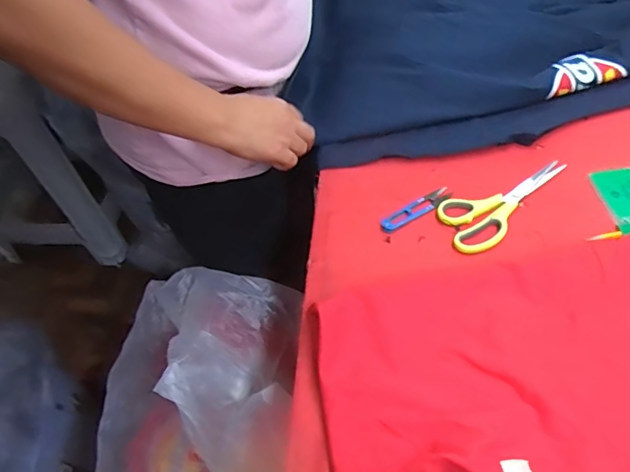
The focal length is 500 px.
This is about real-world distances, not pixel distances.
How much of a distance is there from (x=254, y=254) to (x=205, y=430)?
335mm

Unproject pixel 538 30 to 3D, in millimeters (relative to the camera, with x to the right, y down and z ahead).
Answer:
(341, -314, 754)

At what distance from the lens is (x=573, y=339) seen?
474 millimetres

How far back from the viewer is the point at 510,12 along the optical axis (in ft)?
2.556

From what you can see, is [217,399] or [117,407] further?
[117,407]

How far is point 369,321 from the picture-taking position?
513 millimetres

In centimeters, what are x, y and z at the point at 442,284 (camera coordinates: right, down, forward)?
(13.9, 5.3, 54.2)

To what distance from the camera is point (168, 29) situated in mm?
560

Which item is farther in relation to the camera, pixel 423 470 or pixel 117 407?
pixel 117 407

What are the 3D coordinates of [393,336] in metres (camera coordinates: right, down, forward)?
(0.080, 0.102, 0.503)

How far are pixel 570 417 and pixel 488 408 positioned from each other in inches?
2.73

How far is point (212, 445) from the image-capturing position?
0.638 metres

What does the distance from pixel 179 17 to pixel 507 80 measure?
0.456m

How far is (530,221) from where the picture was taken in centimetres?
57.7

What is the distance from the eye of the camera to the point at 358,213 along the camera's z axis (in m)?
0.621

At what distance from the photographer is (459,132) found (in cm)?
68.6

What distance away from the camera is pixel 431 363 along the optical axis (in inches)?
18.89

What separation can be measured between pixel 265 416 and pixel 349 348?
0.189m

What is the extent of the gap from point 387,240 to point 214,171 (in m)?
0.278

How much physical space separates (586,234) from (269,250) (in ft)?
1.716

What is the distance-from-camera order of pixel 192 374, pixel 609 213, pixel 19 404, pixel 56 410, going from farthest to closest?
pixel 56 410 > pixel 19 404 > pixel 192 374 > pixel 609 213

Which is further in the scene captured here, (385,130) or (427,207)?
(385,130)

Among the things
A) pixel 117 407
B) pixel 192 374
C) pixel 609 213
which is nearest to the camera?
pixel 609 213
